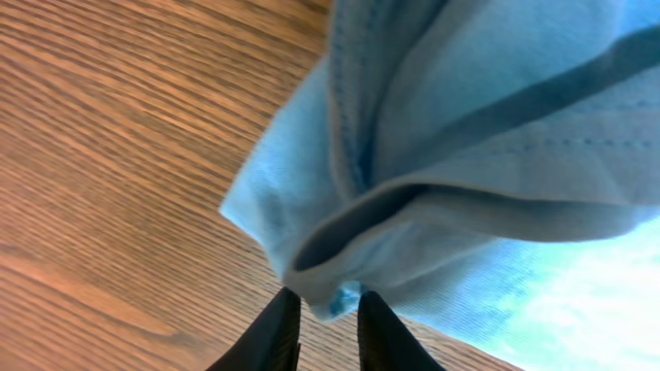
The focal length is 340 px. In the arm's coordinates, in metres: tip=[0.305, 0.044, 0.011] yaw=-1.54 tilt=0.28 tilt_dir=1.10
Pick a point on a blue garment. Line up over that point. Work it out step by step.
Blue garment: pixel (446, 187)
Going straight down, the gripper lands at: (338, 278)
Error right in the image ≈ 0.030 m
Error up in the image ≈ 0.033 m
Image right, in the arm's axes = (cos(yaw), sin(yaw)) = (cos(-1.54), sin(-1.54)) = (0.031, -1.000)
Image up, in the arm's axes = (-sin(yaw), cos(yaw)) = (1.000, 0.031)
Move = error right * image right + error up * image up = 0.030 * (0.031, -1.000) + 0.033 * (1.000, 0.031) = (0.034, -0.029) m
Goal = tip + move = (0.305, 0.044) + (0.034, -0.029) = (0.339, 0.015) m
Distance to move = sqrt(0.034^2 + (-0.029)^2) = 0.045 m
Already lined up (within 0.02 m)? 0.045 >= 0.02, so no
